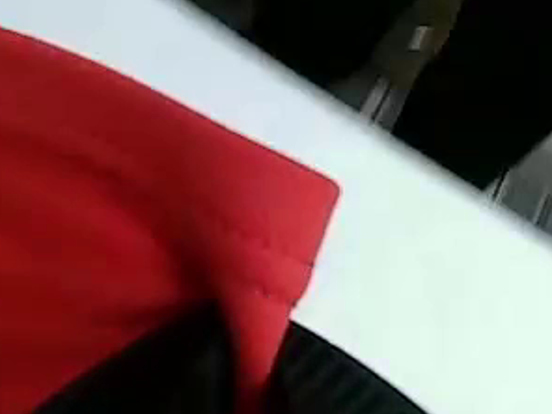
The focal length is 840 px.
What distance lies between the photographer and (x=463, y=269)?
40.8 centimetres

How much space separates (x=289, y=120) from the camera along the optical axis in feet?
1.380

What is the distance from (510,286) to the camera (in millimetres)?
411

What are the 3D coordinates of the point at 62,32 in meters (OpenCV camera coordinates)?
(-0.103, -0.084, 0.410)

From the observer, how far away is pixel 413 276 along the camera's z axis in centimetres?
40.0

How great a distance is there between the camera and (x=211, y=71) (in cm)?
42.1

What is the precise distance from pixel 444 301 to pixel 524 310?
0.042m

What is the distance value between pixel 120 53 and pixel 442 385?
22.0 cm

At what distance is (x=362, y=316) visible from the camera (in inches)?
15.14

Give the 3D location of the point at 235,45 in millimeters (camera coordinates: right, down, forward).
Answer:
(-21, -83, 434)

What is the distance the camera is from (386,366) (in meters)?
0.377

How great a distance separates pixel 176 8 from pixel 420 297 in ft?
0.631

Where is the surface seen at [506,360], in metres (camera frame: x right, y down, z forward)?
(0.108, 0.072, 0.393)

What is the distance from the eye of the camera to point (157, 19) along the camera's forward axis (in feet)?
1.402

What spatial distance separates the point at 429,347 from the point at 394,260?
1.75 inches

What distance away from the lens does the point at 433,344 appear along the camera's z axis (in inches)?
15.24
